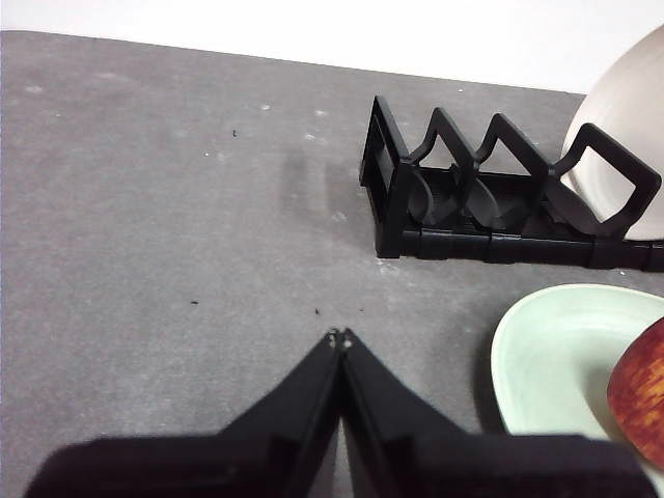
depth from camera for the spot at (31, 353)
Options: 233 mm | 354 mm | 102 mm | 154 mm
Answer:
233 mm
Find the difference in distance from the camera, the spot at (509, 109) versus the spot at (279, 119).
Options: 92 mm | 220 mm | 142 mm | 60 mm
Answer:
142 mm
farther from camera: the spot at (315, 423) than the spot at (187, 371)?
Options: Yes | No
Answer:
No
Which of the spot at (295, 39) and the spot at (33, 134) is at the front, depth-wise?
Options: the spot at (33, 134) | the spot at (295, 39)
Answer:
the spot at (33, 134)
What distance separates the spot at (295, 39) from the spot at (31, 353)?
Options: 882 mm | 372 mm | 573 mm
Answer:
573 mm
